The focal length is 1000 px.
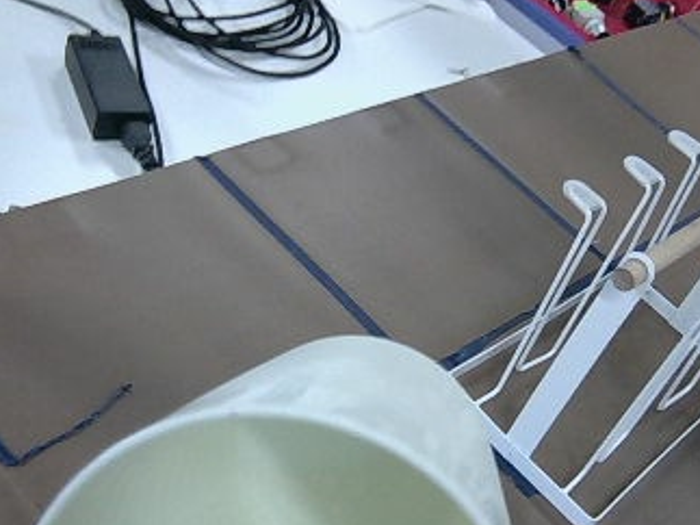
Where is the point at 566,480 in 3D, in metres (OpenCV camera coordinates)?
(0.137, 0.138, 0.627)

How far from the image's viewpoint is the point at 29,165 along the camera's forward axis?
0.798m

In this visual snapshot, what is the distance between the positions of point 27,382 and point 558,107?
0.581 metres

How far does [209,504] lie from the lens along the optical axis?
0.212m

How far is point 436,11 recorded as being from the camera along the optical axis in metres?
1.174

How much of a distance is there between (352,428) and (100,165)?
0.701 metres

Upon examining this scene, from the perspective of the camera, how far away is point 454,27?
3.811ft

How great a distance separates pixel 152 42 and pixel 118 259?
371 mm

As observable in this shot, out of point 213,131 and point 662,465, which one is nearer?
point 662,465

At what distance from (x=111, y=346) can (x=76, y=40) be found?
375mm

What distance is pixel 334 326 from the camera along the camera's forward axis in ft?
2.187

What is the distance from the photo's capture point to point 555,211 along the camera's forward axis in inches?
32.87

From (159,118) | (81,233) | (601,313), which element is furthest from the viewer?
(159,118)

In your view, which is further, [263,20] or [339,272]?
[263,20]

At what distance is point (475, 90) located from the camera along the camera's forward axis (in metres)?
0.930

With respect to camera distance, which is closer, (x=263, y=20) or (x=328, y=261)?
(x=328, y=261)

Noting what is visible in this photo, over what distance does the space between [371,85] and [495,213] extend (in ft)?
0.899

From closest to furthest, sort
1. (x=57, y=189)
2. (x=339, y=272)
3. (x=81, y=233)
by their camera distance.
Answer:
(x=81, y=233) < (x=339, y=272) < (x=57, y=189)

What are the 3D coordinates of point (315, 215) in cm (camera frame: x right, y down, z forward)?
(-2.5, -3.4, 73.8)

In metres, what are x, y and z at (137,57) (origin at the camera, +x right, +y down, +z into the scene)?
(-0.191, -0.186, 0.936)

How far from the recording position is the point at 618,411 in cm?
68.5

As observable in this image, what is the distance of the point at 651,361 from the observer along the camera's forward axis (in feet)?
2.404

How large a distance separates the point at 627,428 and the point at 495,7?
70.0 centimetres
